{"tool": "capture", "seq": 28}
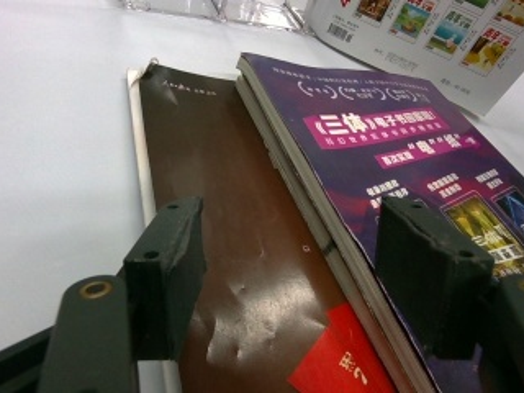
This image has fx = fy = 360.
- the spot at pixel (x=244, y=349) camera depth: 12 cm
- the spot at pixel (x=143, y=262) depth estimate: 7 cm
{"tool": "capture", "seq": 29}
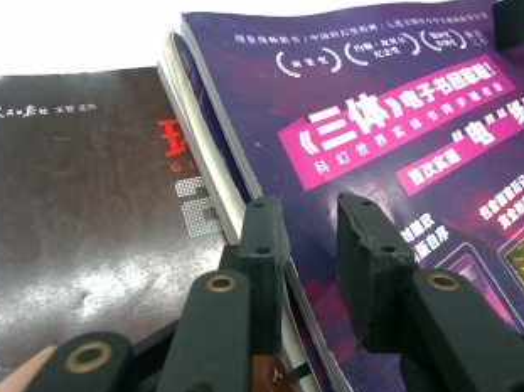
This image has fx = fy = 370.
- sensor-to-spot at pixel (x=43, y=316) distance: 10 cm
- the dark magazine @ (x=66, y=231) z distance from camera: 11 cm
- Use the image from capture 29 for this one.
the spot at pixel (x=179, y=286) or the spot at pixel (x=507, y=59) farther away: The spot at pixel (x=507, y=59)
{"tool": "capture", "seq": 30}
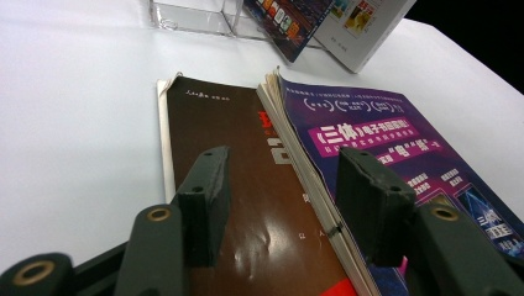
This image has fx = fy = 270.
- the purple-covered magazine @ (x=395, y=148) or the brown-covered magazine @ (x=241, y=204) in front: The brown-covered magazine
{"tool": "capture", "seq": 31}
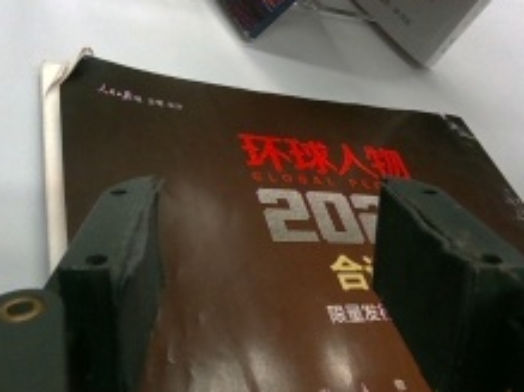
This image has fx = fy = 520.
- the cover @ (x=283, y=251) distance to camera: 17 cm
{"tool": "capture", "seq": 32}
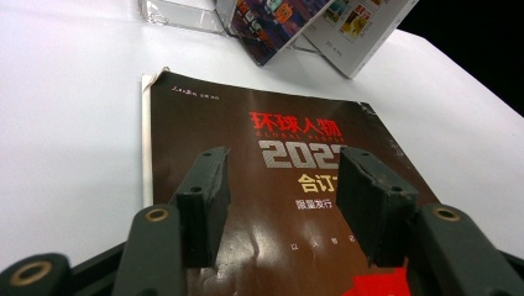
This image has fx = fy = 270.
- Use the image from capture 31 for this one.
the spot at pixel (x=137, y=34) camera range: 22 cm
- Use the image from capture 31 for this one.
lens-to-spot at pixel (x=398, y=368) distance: 16 cm
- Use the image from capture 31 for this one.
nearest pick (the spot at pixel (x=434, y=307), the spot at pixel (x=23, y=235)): The spot at pixel (x=434, y=307)
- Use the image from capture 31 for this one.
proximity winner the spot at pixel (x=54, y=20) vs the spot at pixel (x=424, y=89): The spot at pixel (x=54, y=20)
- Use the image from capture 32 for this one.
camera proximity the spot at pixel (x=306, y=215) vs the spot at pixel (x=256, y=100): The spot at pixel (x=306, y=215)
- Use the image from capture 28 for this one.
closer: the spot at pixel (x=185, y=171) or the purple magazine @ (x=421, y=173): The spot at pixel (x=185, y=171)
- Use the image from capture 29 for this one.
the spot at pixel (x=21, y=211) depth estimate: 11 cm
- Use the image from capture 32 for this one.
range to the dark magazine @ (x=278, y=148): 18 cm
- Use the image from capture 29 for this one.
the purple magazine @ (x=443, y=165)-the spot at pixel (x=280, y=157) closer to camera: The spot at pixel (x=280, y=157)
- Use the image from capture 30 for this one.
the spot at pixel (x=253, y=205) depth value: 15 cm
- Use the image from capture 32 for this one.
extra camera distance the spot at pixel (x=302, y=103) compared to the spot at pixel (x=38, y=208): 12 cm
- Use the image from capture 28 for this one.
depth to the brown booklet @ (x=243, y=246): 15 cm
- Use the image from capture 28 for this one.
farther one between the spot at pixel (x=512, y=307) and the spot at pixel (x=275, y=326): The spot at pixel (x=275, y=326)
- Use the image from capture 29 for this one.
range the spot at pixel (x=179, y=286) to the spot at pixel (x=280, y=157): 5 cm
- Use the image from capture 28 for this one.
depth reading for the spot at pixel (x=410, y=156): 21 cm
